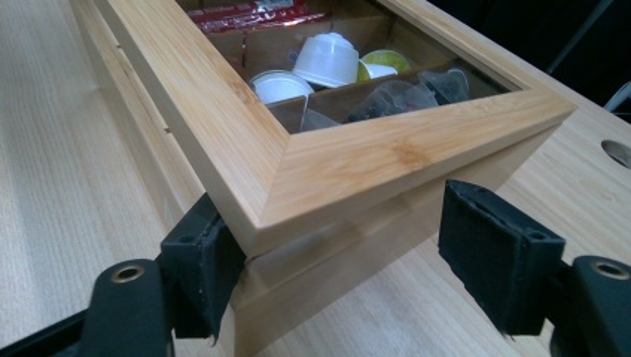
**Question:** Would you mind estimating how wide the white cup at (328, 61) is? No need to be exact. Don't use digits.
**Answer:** Four centimetres.

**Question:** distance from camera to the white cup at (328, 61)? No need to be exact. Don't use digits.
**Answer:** Twenty-one centimetres.

